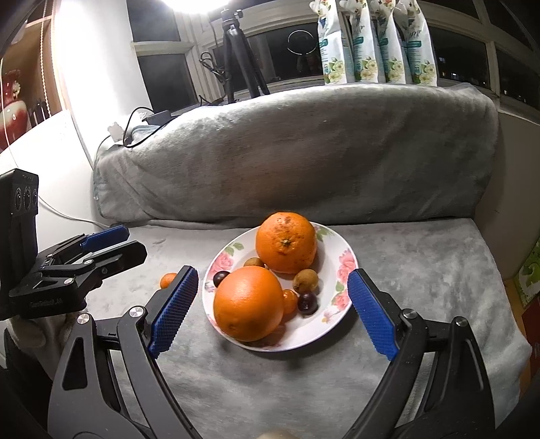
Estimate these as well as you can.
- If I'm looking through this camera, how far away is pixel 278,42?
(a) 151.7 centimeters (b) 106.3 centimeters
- b
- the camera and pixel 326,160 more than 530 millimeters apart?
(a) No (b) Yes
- a
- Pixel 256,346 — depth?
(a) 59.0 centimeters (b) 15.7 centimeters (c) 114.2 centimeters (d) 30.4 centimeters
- b
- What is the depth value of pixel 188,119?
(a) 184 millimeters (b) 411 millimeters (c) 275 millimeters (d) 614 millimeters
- c
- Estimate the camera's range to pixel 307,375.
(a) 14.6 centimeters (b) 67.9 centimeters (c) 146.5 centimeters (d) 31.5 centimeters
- a
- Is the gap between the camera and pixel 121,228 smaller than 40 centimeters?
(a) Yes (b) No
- a
